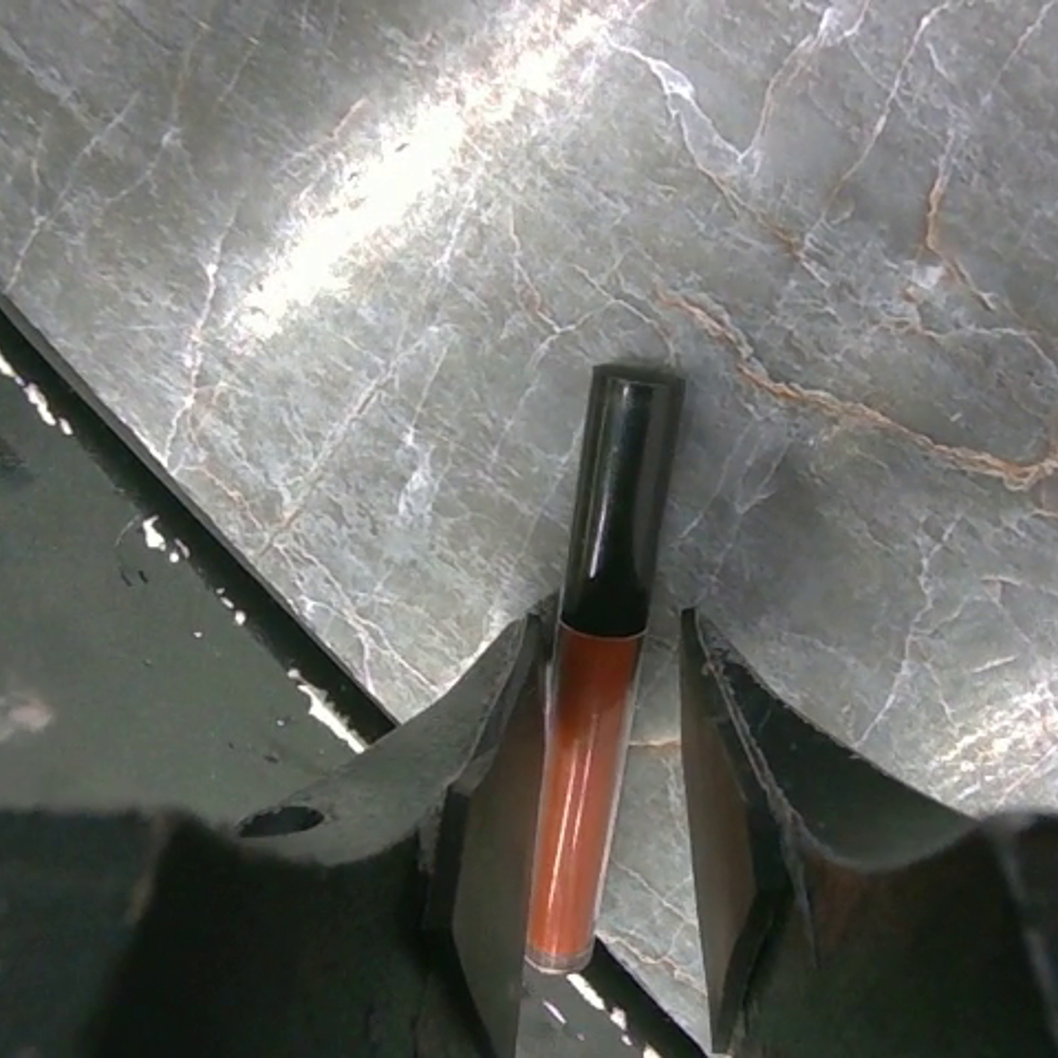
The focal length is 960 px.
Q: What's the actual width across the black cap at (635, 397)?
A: 0.5 inches.
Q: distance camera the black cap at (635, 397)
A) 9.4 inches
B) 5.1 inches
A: B
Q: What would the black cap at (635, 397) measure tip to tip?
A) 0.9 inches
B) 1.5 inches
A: B
